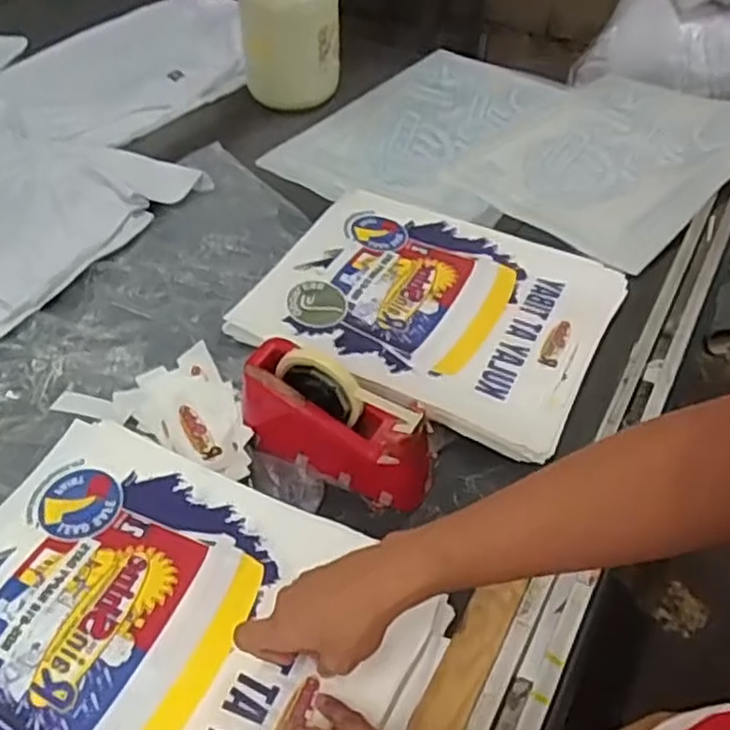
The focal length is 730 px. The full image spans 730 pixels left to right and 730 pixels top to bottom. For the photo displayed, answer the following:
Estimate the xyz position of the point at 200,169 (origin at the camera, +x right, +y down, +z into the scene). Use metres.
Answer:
(-0.258, -0.307, 1.124)

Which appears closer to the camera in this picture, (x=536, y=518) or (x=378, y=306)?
(x=536, y=518)

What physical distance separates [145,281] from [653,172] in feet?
2.469

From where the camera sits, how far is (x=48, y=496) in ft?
2.260

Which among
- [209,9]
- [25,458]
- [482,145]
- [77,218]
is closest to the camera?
[25,458]

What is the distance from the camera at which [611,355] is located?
849 millimetres

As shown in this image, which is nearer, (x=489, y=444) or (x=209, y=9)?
(x=489, y=444)

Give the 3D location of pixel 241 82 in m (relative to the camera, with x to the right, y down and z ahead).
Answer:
(-0.242, -0.552, 1.400)

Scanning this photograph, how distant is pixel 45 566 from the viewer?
0.642 m

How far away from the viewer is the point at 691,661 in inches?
57.43

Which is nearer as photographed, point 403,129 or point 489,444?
point 489,444

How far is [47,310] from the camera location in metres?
0.910

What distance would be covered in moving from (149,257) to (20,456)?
0.331 meters

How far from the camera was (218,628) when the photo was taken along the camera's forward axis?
61.2cm

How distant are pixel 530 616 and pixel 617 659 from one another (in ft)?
3.239

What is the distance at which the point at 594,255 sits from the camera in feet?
3.215

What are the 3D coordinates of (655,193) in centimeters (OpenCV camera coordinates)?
(41.6, -24.7, 106.2)

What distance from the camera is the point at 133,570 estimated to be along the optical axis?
645mm

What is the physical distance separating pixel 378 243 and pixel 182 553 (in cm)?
50.1

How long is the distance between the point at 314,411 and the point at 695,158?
768 mm

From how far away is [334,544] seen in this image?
0.653 m

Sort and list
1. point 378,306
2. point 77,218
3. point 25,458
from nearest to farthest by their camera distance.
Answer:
1. point 25,458
2. point 378,306
3. point 77,218

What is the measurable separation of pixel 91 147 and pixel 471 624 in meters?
0.926
